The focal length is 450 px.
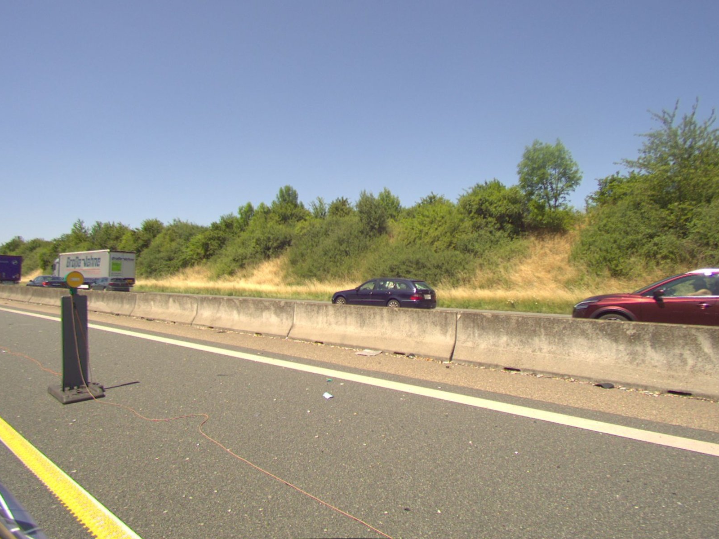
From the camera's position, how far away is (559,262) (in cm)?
2848

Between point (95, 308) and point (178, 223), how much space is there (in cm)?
5174

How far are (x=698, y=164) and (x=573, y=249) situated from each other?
8419 mm

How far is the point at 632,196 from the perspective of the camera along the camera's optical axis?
93.6ft

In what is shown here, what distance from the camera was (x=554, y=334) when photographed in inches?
253

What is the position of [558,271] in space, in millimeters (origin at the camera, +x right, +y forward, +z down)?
(12236, 27853, 96)

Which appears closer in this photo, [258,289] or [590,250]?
[590,250]

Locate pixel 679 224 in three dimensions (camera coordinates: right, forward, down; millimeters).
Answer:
(18069, 25697, -2497)

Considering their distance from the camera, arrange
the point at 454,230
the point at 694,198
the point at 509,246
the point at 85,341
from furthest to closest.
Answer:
the point at 454,230 > the point at 509,246 > the point at 694,198 > the point at 85,341

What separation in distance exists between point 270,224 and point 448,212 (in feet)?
82.4

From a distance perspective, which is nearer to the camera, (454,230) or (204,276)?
(454,230)

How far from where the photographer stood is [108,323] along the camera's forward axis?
13.2 meters

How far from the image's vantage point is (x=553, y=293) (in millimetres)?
25983

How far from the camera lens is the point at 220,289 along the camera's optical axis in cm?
4235

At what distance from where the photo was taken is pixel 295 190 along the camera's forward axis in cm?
6223

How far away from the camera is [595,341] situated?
6092 mm

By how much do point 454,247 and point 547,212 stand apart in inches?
264

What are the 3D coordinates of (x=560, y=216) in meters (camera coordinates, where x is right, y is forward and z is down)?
(13.73, 30.89, -3.55)

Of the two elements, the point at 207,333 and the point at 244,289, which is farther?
the point at 244,289

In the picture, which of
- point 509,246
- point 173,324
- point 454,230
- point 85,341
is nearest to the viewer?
point 85,341

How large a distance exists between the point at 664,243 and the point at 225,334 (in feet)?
79.5

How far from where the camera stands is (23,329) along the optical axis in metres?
11.9

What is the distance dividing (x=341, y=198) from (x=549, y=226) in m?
27.7
